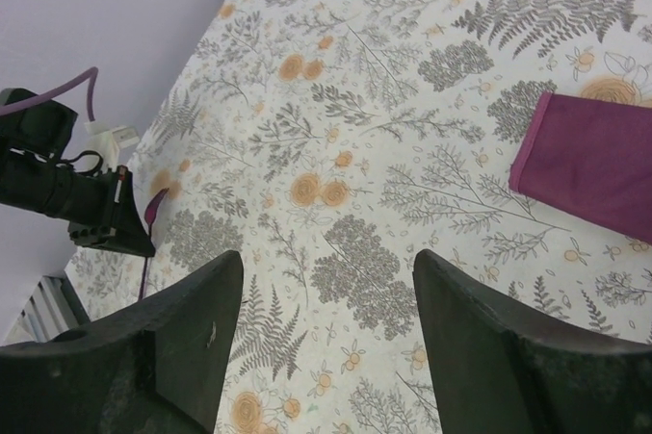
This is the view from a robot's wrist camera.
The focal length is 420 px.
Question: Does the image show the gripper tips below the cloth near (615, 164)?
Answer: yes

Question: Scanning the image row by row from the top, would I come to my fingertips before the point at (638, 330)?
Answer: yes

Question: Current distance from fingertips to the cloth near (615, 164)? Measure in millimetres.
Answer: about 252 mm

